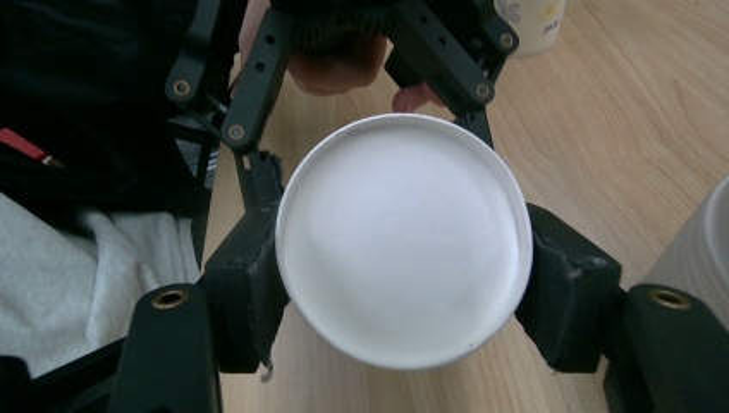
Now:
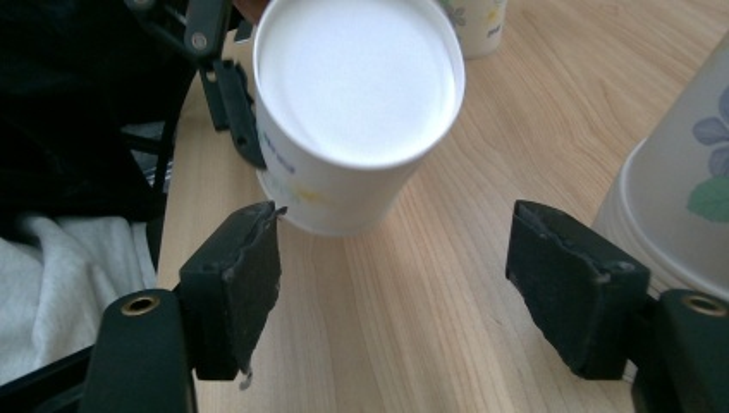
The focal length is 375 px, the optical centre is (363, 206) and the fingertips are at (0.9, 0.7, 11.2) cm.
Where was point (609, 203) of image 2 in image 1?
[689, 232]
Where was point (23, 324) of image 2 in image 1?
[78, 319]
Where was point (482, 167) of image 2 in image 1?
[532, 177]
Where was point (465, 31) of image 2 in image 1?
[519, 27]
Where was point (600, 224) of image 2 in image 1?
[676, 251]
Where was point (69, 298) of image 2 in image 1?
[120, 297]
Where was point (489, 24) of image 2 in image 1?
[546, 20]
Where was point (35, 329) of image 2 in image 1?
[89, 325]
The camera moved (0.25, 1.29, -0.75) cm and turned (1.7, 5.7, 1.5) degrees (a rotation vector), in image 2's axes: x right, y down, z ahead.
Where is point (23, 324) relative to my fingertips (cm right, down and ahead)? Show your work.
In image 1: (78, 319)
Lens distortion: small
Without the rotation = (78, 319) rotated by (-1.7, -5.7, -1.5) degrees = (14, 350)
Parallax in y = 350 − 324 = 26 px
Pixels from centre = 350 − 206 = 144 px
Depth = (focal length × move down − pixels from centre × move ahead) / parallax = (375 × 1.29 − 144 × (-0.75)) / 26 = (483.75 − (-108)) / 26 = 591.75 / 26 = 22.8 cm
Right of the camera ≈ -20.9 cm
Down from the camera ≈ 7.3 cm
Offset = (right, down, depth) − fingertips = (-20.9, 7.3, 22.8) − (0.9, 0.7, 11.2) = (-21.8, 6.6, 11.6) cm
Between the fingers? no
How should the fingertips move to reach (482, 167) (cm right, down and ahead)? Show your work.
In image 1: (532, 177)
Lens distortion: small
Without the rotation = (532, 177) rotated by (-1.7, -5.7, -1.5) degrees = (488, 185)
Parallax in y = 185 − 167 = 18 px
Pixels from centre = 185 − 206 = -21 px
Depth = (focal length × move down − pixels from centre × move ahead) / parallax = (375 × 1.29 − (-21) × (-0.75)) / 18 = (483.75 − 15.75) / 18 = 468 / 18 = 26.0 cm
Right of the camera = (x − centre x) × depth / focal length = (482 − 363) × 26.0 / 375 = 8.3 cm
Down from the camera = (y − centre y) × depth / focal length = (167 − 206) × 26.0 / 375 = -2.7 cm
Offset = (right, down, depth) − fingertips = (8.3, -2.7, 26.0) − (0.9, 0.7, 11.2) = (7.4, -3.4, 14.8) cm
Between the fingers? no
